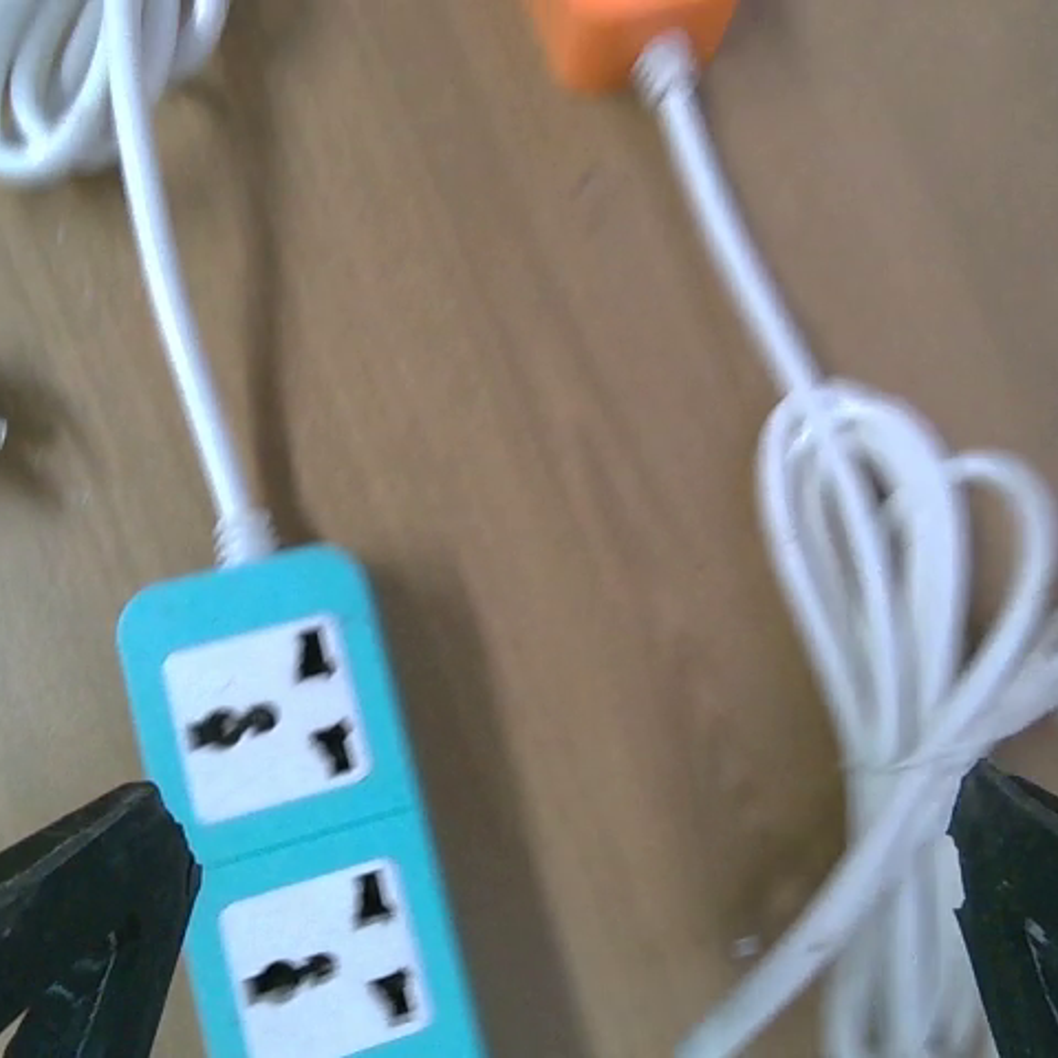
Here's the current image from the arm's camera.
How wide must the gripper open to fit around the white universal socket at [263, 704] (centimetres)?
3.4

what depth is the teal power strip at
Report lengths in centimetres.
16.4

